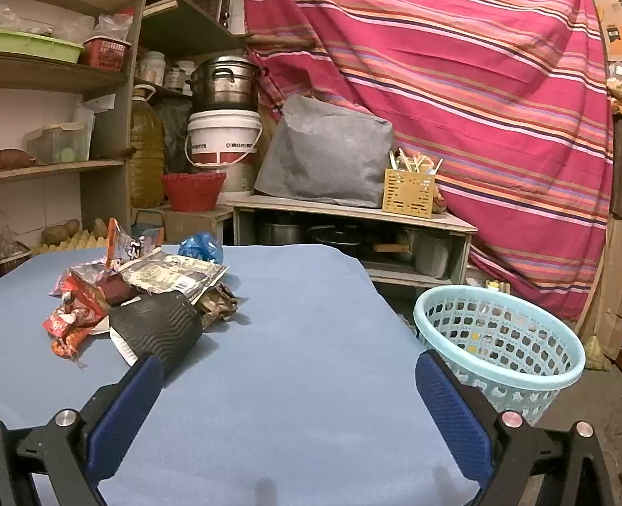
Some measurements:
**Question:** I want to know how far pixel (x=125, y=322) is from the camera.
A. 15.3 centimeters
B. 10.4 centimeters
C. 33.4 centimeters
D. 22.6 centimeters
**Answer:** D.

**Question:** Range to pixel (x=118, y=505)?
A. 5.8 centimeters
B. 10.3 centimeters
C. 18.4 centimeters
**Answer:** B.

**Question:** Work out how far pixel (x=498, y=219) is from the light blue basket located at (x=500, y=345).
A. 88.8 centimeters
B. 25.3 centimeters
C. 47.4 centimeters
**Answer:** A.

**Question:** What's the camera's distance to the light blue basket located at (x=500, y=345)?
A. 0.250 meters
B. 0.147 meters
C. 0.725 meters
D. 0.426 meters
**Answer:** D.

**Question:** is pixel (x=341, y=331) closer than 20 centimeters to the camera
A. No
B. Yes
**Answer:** A.

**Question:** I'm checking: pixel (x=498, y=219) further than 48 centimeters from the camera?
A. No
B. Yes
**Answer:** B.

